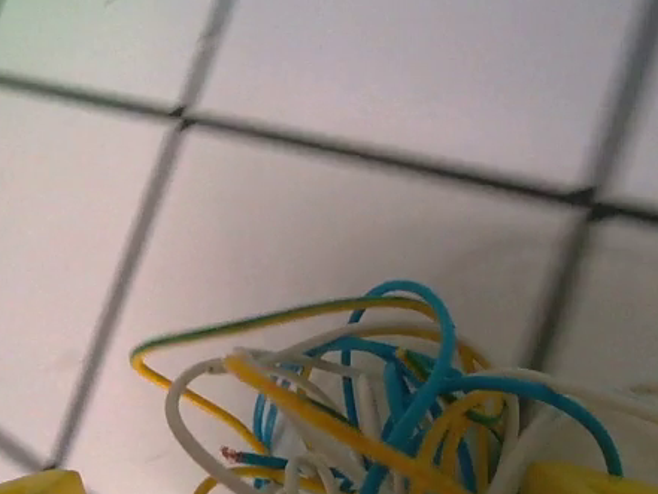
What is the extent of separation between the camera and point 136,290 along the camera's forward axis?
0.147 metres

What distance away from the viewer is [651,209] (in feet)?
0.346

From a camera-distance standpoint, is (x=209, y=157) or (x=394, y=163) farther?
(x=209, y=157)

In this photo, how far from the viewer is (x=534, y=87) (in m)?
0.119

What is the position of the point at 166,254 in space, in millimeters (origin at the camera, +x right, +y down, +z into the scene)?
(-41, 2, 146)

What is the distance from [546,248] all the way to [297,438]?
0.061 m

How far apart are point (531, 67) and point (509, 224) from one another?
0.032 meters

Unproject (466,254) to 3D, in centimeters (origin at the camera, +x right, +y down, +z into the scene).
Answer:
(2.6, 0.2, 11.6)

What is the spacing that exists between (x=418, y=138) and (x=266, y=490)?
0.257 feet

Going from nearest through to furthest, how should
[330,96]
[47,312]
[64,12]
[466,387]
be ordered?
[466,387], [330,96], [47,312], [64,12]

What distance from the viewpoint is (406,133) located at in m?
0.127

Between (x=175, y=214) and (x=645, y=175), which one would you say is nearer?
(x=645, y=175)

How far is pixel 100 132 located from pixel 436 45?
0.311ft

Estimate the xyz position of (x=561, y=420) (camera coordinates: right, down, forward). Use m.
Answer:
(0.039, 0.029, 0.100)

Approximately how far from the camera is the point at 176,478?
130 millimetres

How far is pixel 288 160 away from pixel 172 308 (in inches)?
1.78

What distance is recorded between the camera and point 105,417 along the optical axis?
0.142 metres

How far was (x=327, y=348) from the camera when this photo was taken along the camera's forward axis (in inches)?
4.52

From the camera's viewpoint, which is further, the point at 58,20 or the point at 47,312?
the point at 58,20

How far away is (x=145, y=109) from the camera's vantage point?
0.523 ft

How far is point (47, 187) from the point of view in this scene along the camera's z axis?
169mm

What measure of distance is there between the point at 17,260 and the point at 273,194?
86 millimetres

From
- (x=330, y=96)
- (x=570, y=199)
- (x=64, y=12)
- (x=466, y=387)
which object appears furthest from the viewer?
(x=64, y=12)
